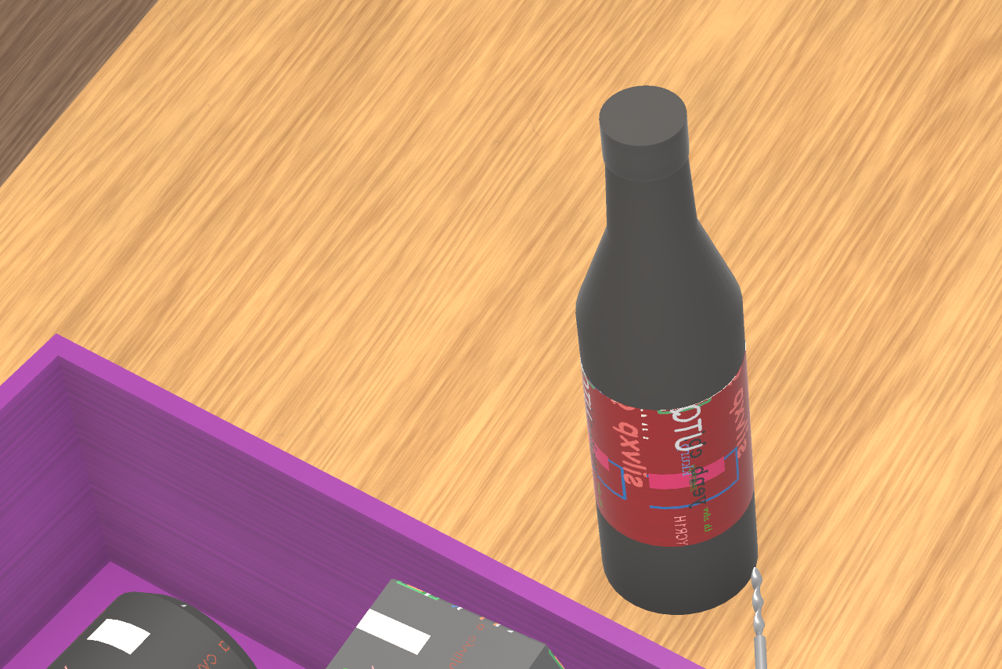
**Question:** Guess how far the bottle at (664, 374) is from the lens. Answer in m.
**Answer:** 1.34

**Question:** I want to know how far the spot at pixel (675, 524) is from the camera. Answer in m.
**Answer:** 1.39

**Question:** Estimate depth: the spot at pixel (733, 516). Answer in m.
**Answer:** 1.41

